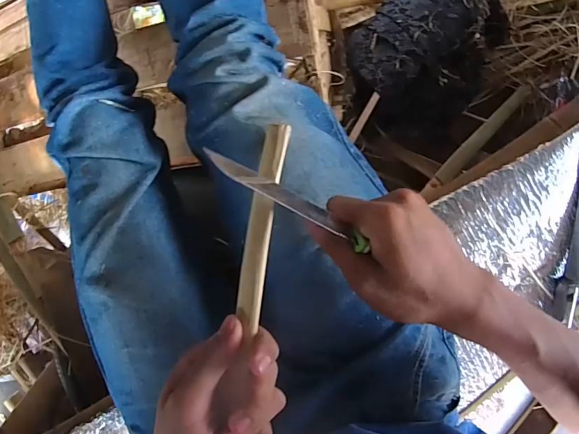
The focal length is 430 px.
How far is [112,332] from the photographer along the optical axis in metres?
0.33

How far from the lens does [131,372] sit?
330 millimetres

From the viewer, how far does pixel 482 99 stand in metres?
0.86

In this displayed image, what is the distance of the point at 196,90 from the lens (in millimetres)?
378

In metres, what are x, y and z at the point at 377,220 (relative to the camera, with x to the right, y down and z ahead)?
(0.052, 0.002, 0.248)

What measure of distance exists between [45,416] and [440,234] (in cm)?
86.7

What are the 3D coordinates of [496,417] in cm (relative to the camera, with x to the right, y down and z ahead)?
(27.3, 26.9, 47.9)

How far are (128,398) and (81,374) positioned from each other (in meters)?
0.34

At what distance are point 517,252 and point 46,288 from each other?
0.67 meters

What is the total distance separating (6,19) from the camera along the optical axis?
0.51 metres

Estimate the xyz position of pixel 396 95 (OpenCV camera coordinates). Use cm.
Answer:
(18.5, -21.3, 71.3)

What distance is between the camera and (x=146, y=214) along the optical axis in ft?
1.19

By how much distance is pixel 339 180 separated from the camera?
14.37 inches

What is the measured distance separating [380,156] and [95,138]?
651mm

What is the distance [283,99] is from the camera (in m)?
0.38

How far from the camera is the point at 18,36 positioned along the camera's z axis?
544 millimetres

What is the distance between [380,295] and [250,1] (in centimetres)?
33.1
